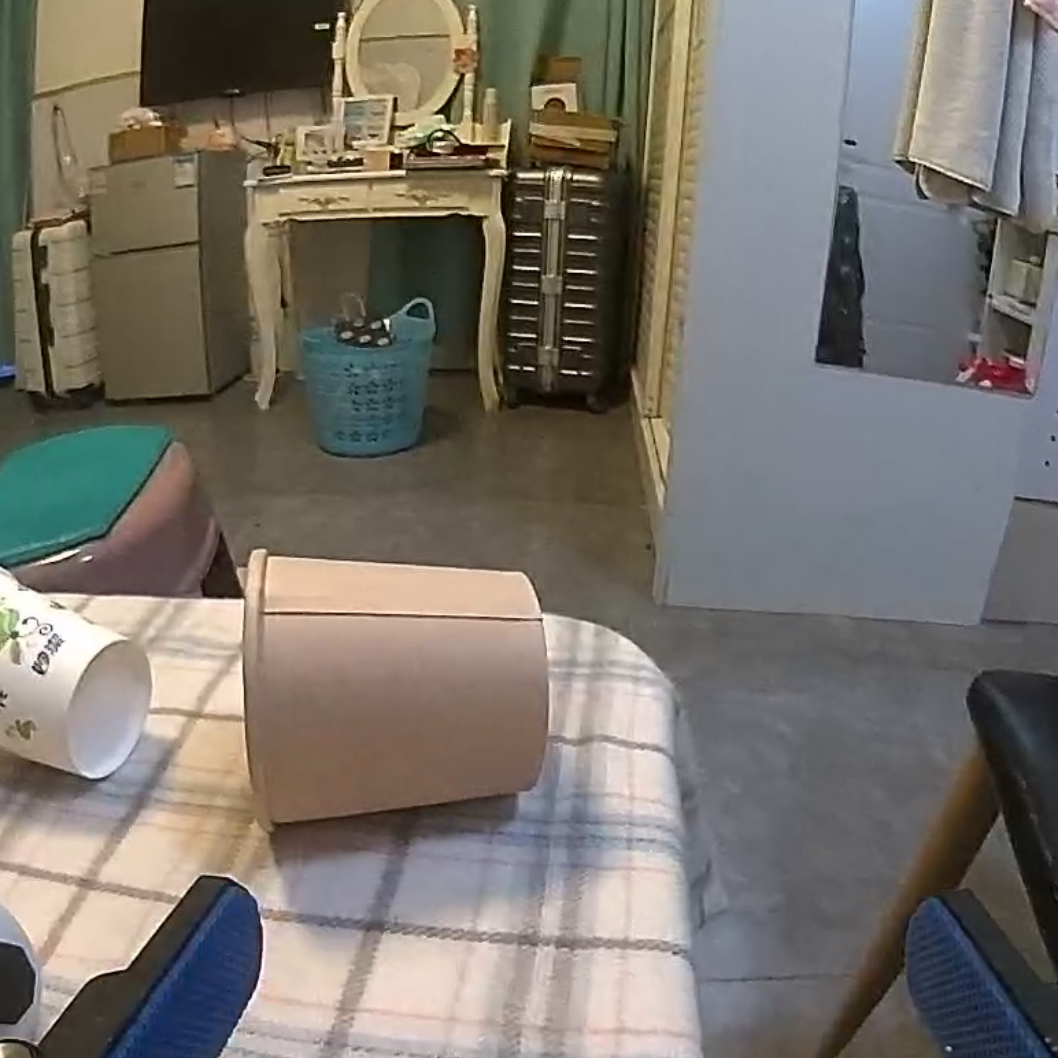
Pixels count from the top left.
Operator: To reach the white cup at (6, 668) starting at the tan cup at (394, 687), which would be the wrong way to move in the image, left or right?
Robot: Right.
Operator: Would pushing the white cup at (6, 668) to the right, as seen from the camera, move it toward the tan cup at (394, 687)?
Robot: Yes.
